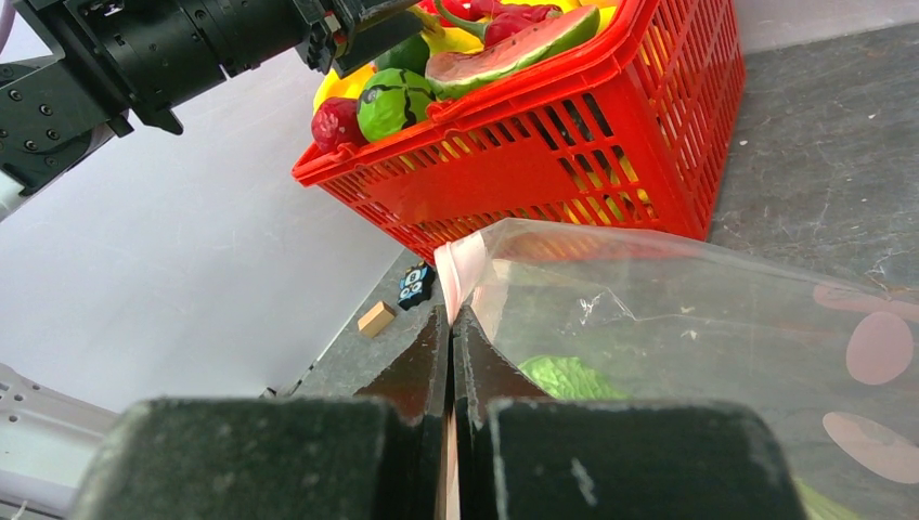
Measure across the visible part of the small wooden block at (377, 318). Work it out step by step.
True size ≈ 5.6 cm
Edge pixels: (362, 332), (390, 307)
Size in the image = √((390 − 362)² + (332 − 307)²) = 38 px
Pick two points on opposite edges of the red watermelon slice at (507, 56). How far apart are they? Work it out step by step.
True size ≈ 12.9 cm
Edge pixels: (429, 82), (597, 27)
Size in the image = √((597 − 429)² + (82 − 27)²) = 177 px
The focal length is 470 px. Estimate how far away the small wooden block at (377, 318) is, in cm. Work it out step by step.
Distance = focal length × true size / size in the image = 470 × 5.6 / 38 = 69.3 cm
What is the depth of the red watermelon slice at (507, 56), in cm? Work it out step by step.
Distance = focal length × true size / size in the image = 470 × 12.9 / 177 = 34.3 cm
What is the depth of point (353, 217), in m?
0.825
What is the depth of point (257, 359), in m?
0.781
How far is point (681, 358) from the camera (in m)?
0.358
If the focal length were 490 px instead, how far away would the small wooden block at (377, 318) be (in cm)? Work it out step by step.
Distance = focal length × true size / size in the image = 490 × 5.6 / 38 = 72.2 cm
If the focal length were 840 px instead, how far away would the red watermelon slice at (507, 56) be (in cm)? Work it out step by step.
Distance = focal length × true size / size in the image = 840 × 12.9 / 177 = 61.2 cm
